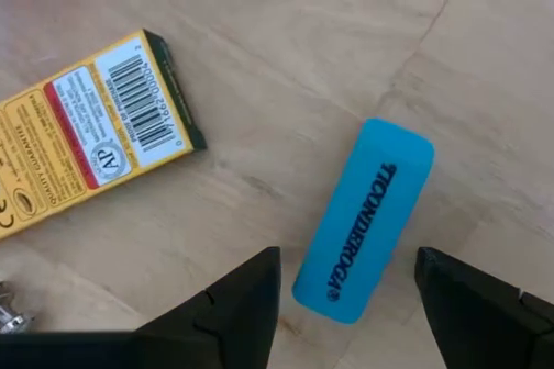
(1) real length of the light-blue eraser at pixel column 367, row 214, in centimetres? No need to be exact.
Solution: ~6 cm
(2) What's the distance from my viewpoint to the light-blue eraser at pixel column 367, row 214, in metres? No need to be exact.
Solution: ~0.10 m
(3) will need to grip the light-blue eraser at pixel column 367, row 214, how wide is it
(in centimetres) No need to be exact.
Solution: ~2 cm
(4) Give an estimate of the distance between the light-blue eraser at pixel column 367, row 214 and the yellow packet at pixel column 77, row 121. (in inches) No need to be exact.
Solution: ~3 in
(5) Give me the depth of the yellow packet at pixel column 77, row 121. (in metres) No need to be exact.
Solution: ~0.10 m
